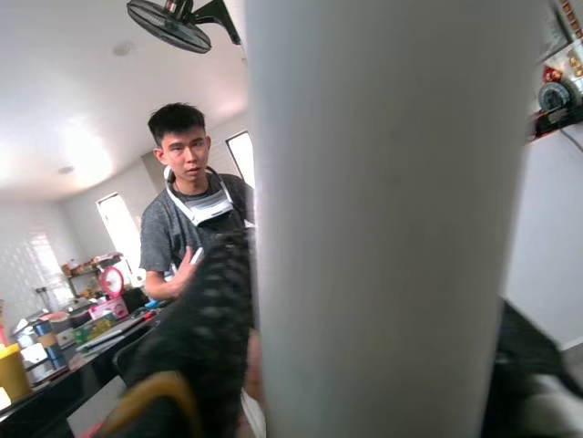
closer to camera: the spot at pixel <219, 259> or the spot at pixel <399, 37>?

the spot at pixel <399, 37>

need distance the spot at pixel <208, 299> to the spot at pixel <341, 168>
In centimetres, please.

approx. 3.3 cm

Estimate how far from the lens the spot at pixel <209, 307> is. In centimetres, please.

approx. 6.3 cm

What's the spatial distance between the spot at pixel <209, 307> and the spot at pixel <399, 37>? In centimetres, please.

approx. 5.0 cm

